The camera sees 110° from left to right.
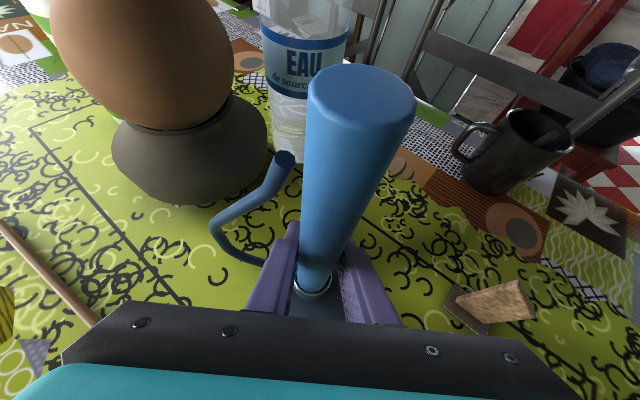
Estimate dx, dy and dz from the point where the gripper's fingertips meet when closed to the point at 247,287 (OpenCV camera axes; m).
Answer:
(-0.080, 0.066, 0.050)

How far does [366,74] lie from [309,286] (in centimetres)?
18.3

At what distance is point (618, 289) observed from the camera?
0.30 meters

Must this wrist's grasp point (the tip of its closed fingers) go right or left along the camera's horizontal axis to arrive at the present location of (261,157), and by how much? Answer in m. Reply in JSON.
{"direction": "left", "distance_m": 0.074}

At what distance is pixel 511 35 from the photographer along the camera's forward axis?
4.044 feet

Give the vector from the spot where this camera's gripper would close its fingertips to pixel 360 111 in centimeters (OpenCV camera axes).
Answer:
(1.2, -5.5, -14.9)

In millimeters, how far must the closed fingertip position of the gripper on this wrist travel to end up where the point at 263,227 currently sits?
116

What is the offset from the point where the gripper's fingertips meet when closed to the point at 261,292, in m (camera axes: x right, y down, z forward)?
(-0.024, 0.008, -0.108)

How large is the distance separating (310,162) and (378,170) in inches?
0.88

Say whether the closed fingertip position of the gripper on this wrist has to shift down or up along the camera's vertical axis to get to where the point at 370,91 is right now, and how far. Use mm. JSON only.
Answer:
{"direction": "up", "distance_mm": 62}

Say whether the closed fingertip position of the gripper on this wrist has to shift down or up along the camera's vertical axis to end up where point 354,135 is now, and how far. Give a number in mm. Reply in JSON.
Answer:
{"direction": "up", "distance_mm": 49}

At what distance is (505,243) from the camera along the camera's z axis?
12.56 inches

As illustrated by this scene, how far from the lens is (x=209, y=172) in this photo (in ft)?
0.81

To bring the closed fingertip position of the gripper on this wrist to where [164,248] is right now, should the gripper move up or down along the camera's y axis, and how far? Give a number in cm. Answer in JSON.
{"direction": "down", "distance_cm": 2.5}

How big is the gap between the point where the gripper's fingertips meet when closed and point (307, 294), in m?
0.06

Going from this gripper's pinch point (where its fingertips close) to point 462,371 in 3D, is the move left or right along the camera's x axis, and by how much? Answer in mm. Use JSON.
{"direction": "right", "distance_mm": 40}

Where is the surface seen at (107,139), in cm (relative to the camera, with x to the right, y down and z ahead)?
(-32.8, -9.3, 34.9)

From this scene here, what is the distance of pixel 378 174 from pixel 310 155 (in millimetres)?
23

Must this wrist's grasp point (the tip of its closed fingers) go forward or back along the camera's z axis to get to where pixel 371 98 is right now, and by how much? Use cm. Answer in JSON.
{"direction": "back", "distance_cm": 14.6}

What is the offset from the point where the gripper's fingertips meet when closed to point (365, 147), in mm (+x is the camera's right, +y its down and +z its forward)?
(13, -46, -147)
